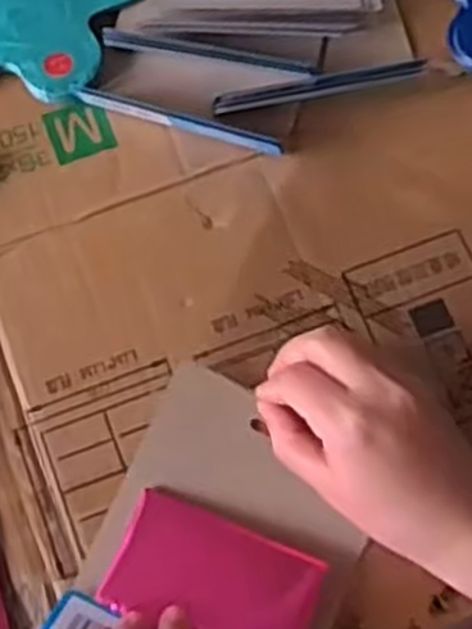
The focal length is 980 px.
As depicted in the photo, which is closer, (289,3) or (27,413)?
(27,413)

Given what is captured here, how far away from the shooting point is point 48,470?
476 mm

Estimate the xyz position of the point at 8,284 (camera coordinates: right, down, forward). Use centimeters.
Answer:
(-11.7, -1.6, 49.7)

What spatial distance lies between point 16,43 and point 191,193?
0.13 metres

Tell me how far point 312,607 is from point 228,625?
0.125 ft

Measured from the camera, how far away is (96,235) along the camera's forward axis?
50.4 centimetres

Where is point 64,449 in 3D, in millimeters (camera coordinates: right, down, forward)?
(-84, 66, 479)

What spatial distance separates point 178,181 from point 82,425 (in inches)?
5.40

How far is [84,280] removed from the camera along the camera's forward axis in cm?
49.8

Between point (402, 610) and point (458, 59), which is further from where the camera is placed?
point (458, 59)

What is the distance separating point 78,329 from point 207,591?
0.461ft

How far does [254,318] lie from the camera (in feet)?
1.64

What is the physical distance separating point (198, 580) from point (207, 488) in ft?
0.14

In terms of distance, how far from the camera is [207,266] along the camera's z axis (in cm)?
50.5

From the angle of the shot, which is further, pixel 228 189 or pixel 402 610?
pixel 228 189

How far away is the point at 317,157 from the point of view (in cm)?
52.4

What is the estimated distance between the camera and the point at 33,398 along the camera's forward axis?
1.587 feet

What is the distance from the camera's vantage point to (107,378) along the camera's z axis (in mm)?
488

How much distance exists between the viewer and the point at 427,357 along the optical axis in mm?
499

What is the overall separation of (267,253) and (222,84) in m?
0.09

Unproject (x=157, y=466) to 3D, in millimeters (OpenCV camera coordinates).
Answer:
(-38, 72, 471)
